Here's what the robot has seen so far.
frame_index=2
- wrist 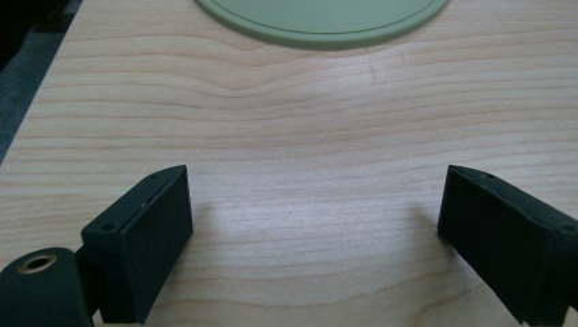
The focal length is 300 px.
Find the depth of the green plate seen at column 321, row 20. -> 14 centimetres
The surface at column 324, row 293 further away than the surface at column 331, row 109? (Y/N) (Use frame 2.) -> N
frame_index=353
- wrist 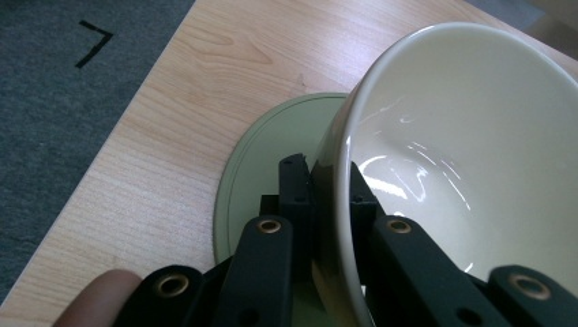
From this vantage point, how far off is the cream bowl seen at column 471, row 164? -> 17 centimetres
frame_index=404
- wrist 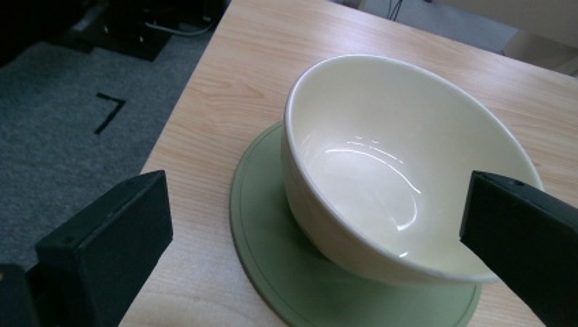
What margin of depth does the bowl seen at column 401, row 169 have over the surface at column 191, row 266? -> 4 centimetres
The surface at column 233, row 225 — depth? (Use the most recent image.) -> 16 centimetres
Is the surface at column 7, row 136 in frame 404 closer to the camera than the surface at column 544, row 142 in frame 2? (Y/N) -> N
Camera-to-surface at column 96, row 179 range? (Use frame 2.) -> 11 centimetres
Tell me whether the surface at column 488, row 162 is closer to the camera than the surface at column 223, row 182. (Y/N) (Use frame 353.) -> N
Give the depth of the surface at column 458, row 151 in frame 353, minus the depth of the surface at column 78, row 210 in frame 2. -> 7 centimetres
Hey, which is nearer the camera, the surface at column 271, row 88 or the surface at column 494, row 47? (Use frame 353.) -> The surface at column 494, row 47
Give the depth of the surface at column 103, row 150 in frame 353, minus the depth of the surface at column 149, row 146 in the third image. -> -78 centimetres
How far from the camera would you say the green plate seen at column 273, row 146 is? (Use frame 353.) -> 14 centimetres
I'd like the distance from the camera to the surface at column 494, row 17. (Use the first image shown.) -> 15 centimetres
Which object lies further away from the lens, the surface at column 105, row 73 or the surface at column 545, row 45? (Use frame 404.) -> The surface at column 545, row 45
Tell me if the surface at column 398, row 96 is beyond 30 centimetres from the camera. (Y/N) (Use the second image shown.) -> N
